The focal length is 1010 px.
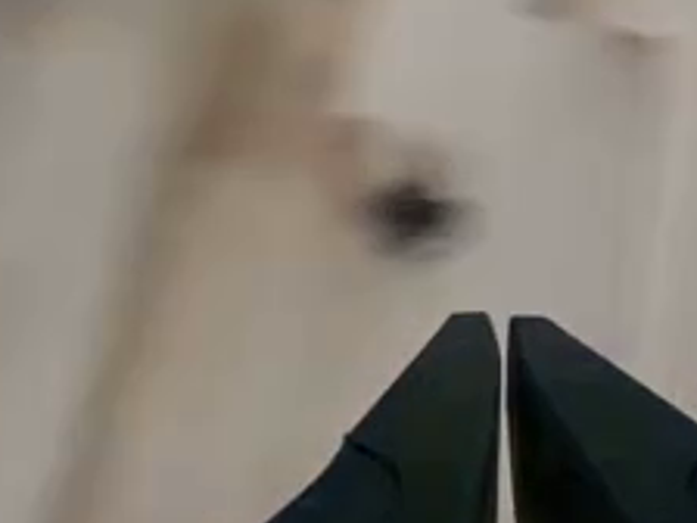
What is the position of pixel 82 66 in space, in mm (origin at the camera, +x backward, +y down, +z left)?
(-299, -58, 78)

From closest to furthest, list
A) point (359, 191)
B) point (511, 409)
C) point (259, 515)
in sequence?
point (511, 409) < point (259, 515) < point (359, 191)

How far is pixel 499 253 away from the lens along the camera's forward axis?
26.9 centimetres

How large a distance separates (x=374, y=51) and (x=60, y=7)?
97 mm

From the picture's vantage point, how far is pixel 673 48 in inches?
11.25

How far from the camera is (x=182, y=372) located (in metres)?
0.266

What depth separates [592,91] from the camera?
0.929 feet

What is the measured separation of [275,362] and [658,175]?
0.379 feet

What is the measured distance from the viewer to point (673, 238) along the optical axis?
26.7 cm

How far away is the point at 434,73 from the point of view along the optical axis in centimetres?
28.9

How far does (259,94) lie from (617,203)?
0.106m

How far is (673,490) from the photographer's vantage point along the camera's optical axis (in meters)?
0.068

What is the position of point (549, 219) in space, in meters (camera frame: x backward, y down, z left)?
(-0.272, -0.012, -0.055)

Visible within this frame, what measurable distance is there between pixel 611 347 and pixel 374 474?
0.656 ft

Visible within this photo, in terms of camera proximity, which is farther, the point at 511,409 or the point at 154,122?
the point at 154,122

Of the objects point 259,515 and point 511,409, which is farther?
point 259,515

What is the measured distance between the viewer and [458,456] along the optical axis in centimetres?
7.3

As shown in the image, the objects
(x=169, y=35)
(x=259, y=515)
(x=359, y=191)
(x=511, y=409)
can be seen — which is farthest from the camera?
(x=169, y=35)

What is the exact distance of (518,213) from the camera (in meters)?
0.273

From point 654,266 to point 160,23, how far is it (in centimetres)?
16.0

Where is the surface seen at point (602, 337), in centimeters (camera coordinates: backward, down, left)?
(-26.0, 1.9, -6.6)

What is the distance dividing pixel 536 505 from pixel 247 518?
175mm
